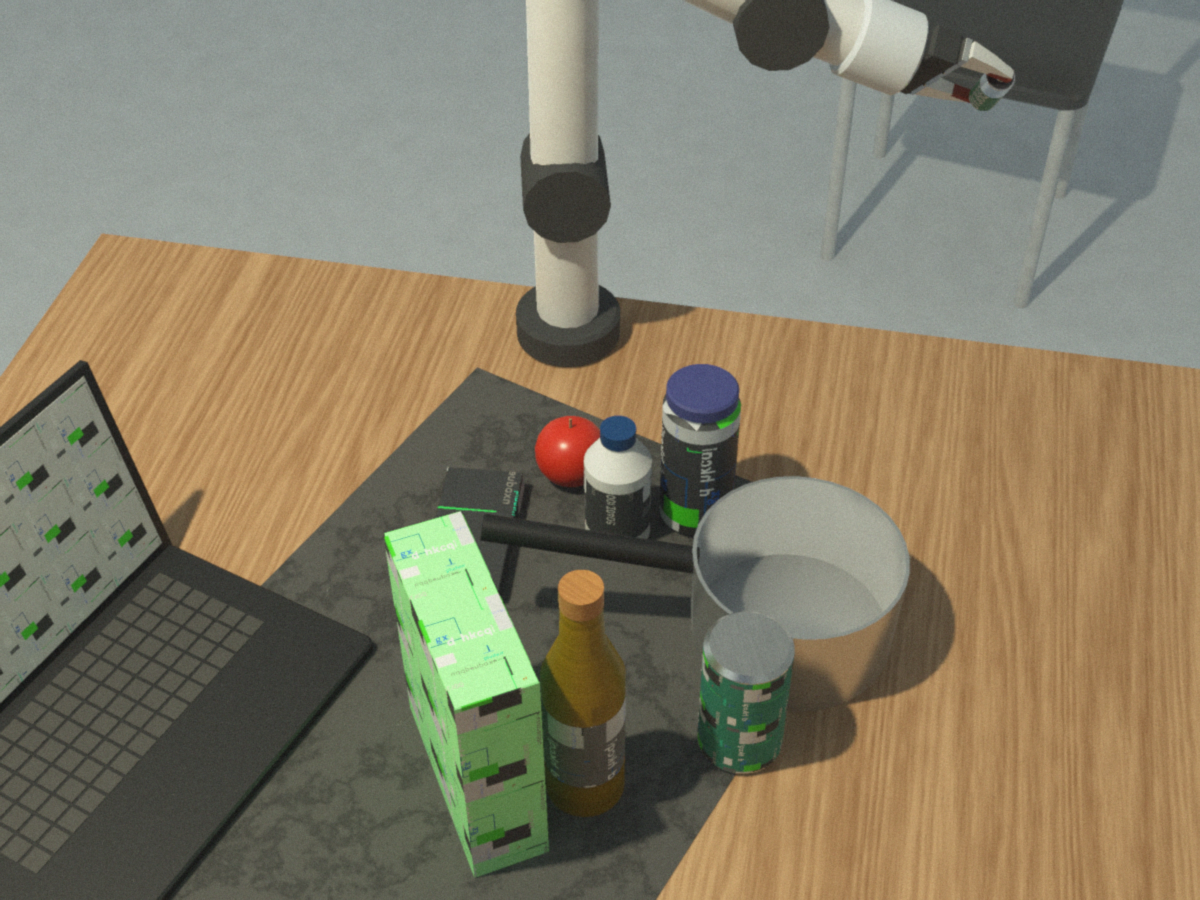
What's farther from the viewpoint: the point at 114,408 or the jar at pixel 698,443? the point at 114,408
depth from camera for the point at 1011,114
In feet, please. 11.1 feet
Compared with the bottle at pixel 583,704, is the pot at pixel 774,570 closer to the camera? no
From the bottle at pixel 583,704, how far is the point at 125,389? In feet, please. 2.2 feet
